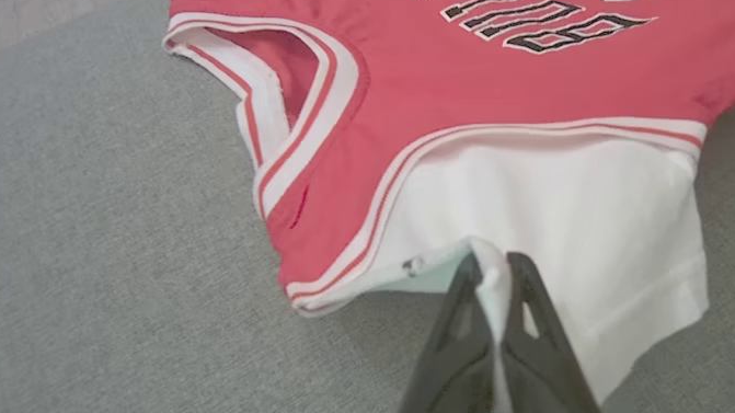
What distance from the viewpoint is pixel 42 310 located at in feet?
0.833

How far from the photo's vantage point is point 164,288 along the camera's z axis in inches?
9.58

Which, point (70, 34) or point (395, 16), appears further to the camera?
point (70, 34)

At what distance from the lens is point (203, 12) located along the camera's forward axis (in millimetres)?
332

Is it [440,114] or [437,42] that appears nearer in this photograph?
[440,114]

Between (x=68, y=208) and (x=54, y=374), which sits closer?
(x=54, y=374)

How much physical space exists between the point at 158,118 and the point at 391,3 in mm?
135

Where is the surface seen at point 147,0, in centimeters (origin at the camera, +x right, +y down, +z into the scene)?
(-13.8, -13.3, 38.6)

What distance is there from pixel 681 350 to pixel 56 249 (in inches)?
10.66

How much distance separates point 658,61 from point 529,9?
8.1cm

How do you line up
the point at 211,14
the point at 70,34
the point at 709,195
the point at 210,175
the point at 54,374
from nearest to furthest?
the point at 709,195 < the point at 54,374 < the point at 210,175 < the point at 211,14 < the point at 70,34

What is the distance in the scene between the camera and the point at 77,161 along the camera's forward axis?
0.298m

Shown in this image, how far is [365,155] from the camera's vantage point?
9.17 inches

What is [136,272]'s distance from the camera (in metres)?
0.252

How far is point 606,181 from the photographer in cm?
14.6

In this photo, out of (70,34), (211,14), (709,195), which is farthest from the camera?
(70,34)

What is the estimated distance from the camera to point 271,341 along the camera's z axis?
22.0 cm

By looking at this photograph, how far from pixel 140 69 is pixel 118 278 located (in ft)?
0.436

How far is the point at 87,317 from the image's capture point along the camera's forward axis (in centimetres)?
24.6

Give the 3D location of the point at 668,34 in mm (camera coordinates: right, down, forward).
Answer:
(140, -82, 230)

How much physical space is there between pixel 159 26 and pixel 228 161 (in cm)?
13.1

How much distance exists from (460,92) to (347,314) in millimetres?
108

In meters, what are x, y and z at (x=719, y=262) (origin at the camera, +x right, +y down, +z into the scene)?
(0.143, 0.023, 0.194)
